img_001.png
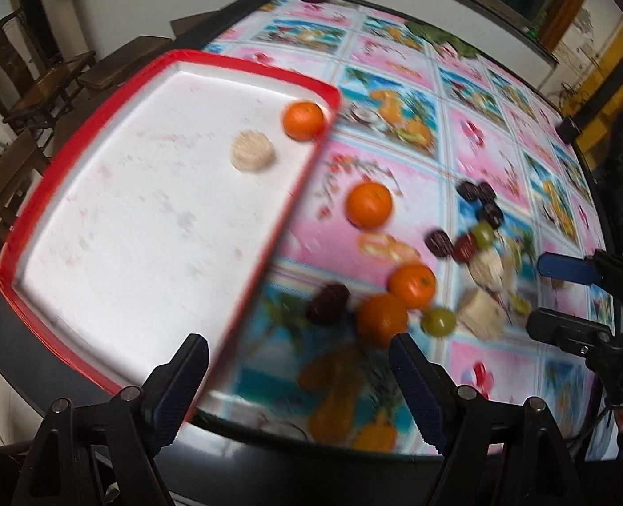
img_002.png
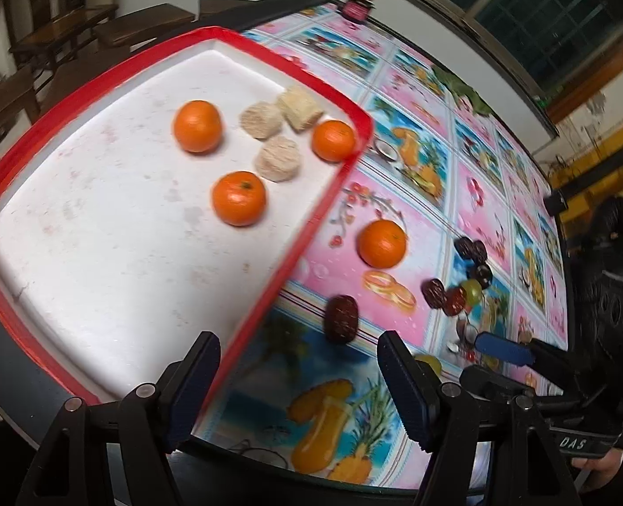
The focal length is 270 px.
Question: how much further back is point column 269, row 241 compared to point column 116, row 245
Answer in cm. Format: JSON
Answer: {"estimate_cm": 4.5}

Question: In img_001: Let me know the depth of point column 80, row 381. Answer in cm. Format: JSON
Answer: {"estimate_cm": 12.6}

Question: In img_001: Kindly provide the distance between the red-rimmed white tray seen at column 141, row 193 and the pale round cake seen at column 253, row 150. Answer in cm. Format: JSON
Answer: {"estimate_cm": 9.4}

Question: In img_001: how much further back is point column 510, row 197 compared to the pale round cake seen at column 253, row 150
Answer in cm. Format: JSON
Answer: {"estimate_cm": 7.1}

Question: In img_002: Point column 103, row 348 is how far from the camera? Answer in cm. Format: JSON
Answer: {"estimate_cm": 11.2}

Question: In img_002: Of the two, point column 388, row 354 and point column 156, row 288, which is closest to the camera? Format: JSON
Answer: {"estimate": "point column 388, row 354"}

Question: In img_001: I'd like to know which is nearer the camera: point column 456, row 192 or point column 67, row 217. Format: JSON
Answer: {"estimate": "point column 67, row 217"}

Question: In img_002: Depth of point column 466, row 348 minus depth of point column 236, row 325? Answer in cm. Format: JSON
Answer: {"estimate_cm": 7.1}

